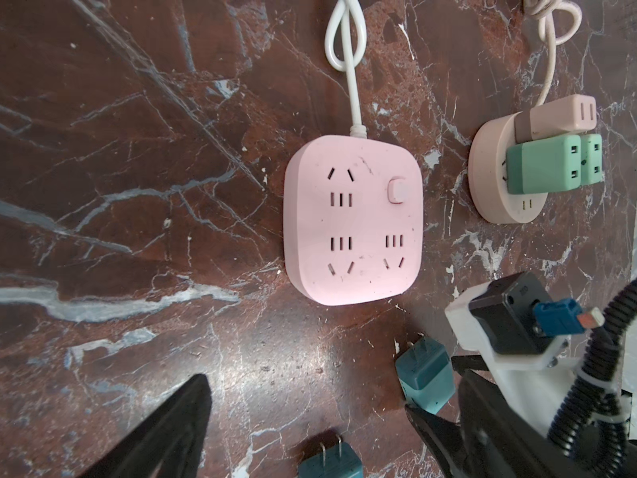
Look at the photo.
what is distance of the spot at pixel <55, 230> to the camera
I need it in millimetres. about 133 mm
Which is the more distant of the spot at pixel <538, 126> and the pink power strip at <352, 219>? the spot at pixel <538, 126>
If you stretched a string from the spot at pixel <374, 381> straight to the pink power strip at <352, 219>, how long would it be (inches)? about 5.3 in
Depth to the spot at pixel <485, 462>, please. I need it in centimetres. about 7.7 cm
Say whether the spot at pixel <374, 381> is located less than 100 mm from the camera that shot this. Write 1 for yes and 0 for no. 0
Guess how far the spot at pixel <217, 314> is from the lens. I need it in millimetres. about 165 mm
